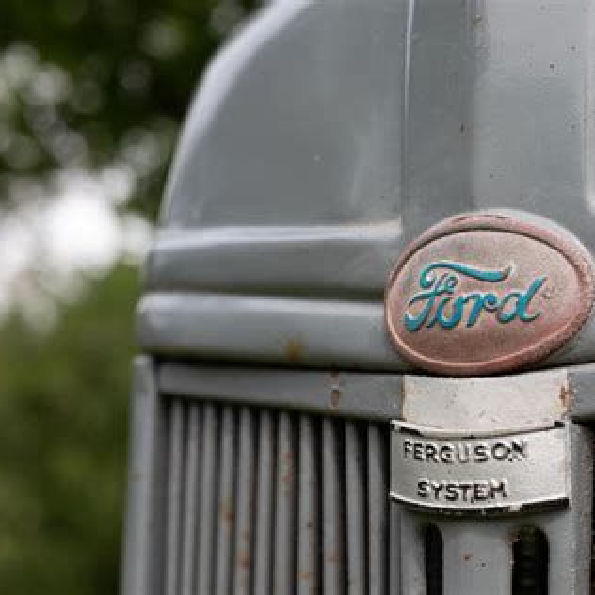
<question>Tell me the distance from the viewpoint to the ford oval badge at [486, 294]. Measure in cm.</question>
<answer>Looks like 80.3 centimetres.</answer>
